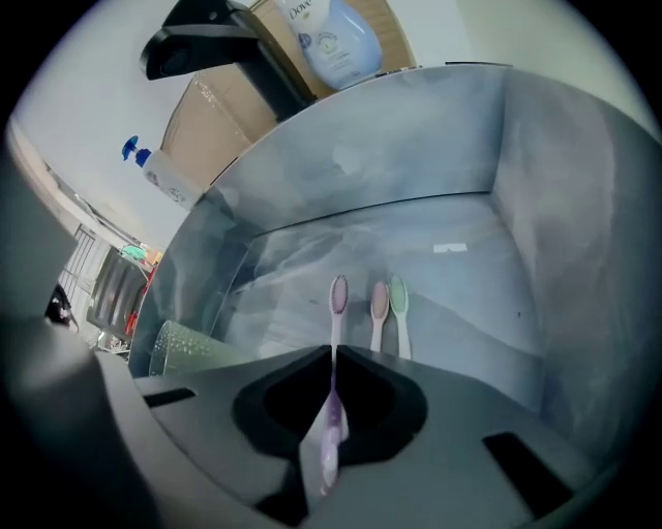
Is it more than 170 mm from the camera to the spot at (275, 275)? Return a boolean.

True

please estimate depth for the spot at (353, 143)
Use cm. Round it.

Roughly 12 cm.

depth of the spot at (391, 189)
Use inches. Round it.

Roughly 6 in.

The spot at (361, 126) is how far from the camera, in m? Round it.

Roughly 0.10 m.

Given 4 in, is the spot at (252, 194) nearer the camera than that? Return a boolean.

False

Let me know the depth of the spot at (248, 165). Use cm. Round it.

Roughly 16 cm.

